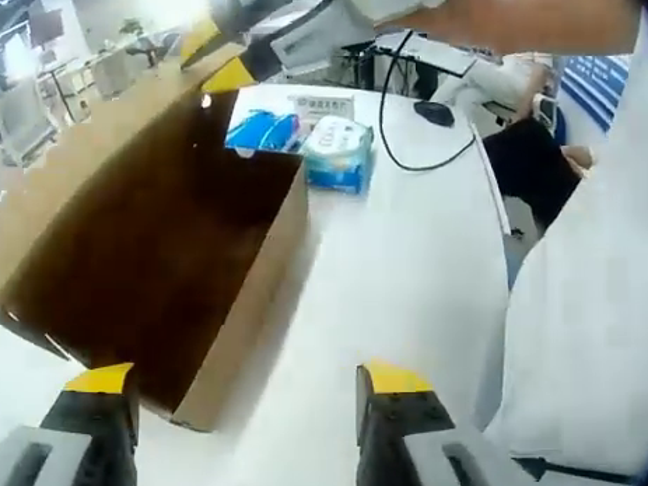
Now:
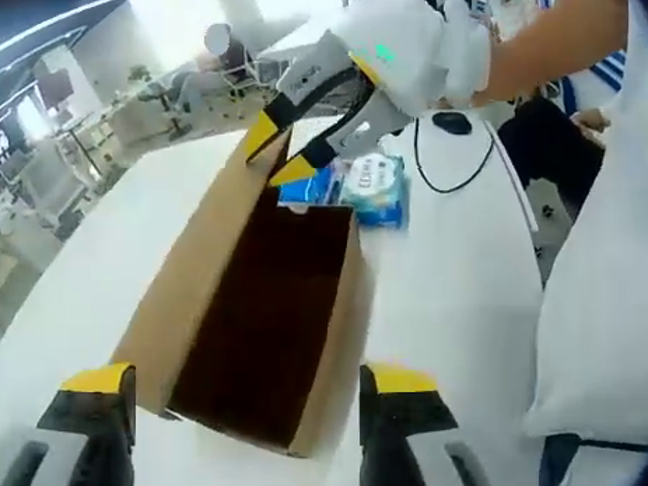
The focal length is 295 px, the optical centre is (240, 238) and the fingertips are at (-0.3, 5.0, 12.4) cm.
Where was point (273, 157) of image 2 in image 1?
[214, 69]
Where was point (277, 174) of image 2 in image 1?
[211, 79]
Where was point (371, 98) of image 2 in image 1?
[331, 6]
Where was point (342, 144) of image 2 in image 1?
[287, 52]
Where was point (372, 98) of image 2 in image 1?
[332, 4]
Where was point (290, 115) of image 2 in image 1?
[237, 18]
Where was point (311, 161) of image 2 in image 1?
[248, 66]
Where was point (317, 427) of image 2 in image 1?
[222, 398]
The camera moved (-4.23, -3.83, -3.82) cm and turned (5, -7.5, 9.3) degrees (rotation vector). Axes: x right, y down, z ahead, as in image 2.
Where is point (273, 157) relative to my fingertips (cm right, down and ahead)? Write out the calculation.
In image 1: (214, 69)
Lens distortion: too large to triangulate
Depth ≈ 25.4 cm
Right of the camera = (x − centre x) × depth ÷ focal length = (273 − 240) × 25.4 ÷ 295 = 2.8 cm
Down from the camera = (y − centre y) × depth ÷ focal length = (157 − 238) × 25.4 ÷ 295 = -7.0 cm
From the fingertips = (right, down, depth) − fingertips = (2.8, -7.0, 25.4) − (-0.3, 5.0, 12.4) = (3.1, -12.0, 13.0) cm
Between the fingers? no
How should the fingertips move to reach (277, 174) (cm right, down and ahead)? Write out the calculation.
In image 1: (211, 79)
Lens distortion: too large to triangulate
Depth ≈ 23.2 cm
Right of the camera = (x − centre x) × depth ÷ focal length = (277 − 240) × 23.2 ÷ 295 = 2.9 cm
Down from the camera = (y − centre y) × depth ÷ focal length = (174 − 238) × 23.2 ÷ 295 = -5.0 cm
From the fingertips = (right, down, depth) − fingertips = (2.9, -5.0, 23.2) − (-0.3, 5.0, 12.4) = (3.2, -10.0, 10.8) cm
Between the fingers? no
